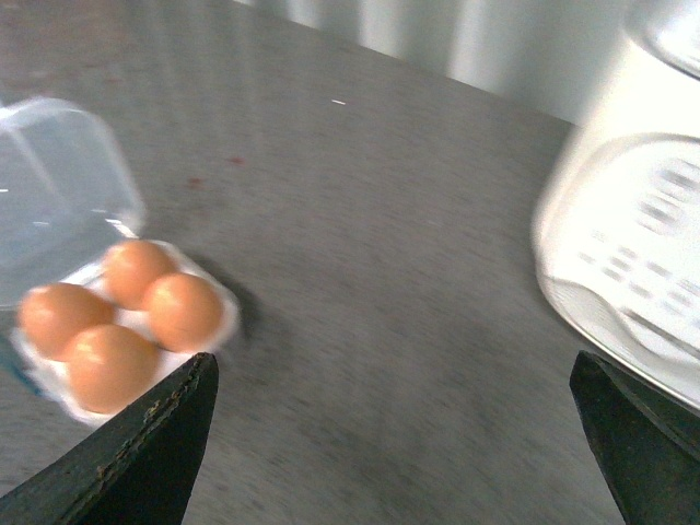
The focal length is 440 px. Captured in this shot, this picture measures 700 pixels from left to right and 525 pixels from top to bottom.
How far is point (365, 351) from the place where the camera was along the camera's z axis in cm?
27.0

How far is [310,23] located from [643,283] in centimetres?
62.7

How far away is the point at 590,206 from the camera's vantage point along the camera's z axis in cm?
20.8

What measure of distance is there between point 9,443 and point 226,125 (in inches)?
13.43

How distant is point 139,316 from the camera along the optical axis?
25.4 cm

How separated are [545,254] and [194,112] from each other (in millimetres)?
405

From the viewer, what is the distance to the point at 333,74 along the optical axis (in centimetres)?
53.4

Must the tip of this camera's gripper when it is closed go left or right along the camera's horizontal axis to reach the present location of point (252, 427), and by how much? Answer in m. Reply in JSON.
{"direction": "left", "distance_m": 0.063}

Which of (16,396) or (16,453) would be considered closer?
(16,453)

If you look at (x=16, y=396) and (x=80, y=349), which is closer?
(x=80, y=349)

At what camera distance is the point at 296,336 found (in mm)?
280

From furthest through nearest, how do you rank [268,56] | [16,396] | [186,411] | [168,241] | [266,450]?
[268,56]
[168,241]
[16,396]
[266,450]
[186,411]

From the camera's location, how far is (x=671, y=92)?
167 mm

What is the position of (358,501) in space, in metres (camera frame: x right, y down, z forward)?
(0.004, 0.115, 0.213)

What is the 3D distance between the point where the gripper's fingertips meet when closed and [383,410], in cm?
15.5

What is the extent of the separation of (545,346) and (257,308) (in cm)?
18.7

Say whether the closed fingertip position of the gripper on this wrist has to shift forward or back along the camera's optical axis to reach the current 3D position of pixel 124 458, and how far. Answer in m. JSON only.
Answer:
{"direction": "back", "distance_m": 0.034}

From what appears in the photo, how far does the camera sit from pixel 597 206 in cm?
20.5

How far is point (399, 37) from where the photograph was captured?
57.3 cm

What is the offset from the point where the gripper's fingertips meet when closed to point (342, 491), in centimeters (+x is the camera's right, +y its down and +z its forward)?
(-1.2, 8.9, 11.6)

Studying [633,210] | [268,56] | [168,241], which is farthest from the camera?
[268,56]

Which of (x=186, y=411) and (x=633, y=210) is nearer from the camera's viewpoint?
(x=186, y=411)

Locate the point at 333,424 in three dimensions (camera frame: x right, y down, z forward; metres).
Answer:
(-0.010, 0.087, 0.240)

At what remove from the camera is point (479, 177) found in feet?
1.25

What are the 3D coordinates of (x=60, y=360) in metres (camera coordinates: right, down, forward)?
(-0.154, 0.049, 0.229)

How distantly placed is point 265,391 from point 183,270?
0.311ft

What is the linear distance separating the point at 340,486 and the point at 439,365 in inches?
3.49
